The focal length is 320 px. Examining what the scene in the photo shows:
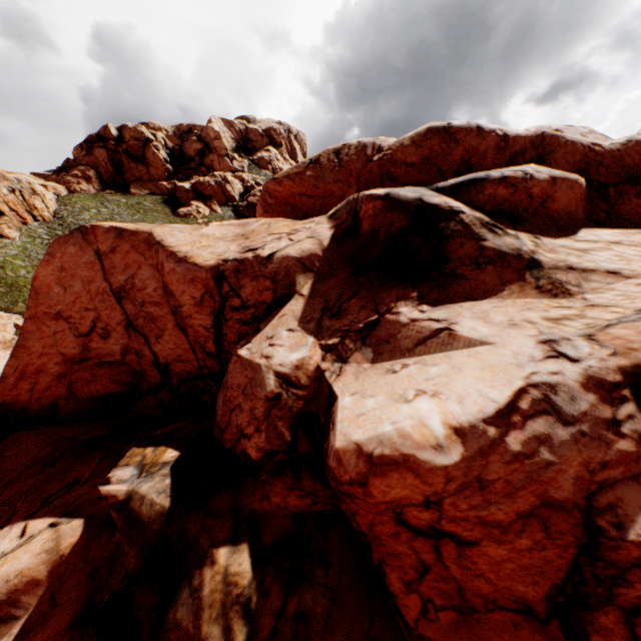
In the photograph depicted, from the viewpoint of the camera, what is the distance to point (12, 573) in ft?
34.4

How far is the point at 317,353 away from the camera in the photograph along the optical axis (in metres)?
12.0

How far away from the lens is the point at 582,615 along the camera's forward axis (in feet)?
21.0

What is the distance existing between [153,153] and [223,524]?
6820 cm

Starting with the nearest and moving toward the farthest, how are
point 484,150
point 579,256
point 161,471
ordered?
point 161,471 → point 579,256 → point 484,150

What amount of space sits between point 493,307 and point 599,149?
13708 mm

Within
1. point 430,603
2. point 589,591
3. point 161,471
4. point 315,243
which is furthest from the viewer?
point 315,243

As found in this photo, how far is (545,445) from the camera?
6609 millimetres

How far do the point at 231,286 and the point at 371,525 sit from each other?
39.1 ft

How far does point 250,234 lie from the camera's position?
18500 millimetres

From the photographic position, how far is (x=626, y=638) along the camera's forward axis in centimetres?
599

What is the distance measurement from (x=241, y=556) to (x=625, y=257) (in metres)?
16.4

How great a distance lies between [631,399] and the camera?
279 inches

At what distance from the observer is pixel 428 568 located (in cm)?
773

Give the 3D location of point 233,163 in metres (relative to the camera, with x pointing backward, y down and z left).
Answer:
(-71.00, -34.72, 19.19)

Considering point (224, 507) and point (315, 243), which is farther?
point (315, 243)

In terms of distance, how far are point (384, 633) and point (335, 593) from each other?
1459 mm

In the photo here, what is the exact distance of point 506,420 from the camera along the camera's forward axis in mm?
6980

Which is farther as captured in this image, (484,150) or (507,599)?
(484,150)

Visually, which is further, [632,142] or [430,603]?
[632,142]

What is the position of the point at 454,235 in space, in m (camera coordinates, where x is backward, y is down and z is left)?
(-13.40, -3.54, -5.59)

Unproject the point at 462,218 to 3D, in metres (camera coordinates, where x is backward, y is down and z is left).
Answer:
(-14.01, -4.44, -6.19)

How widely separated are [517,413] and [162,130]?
3312 inches
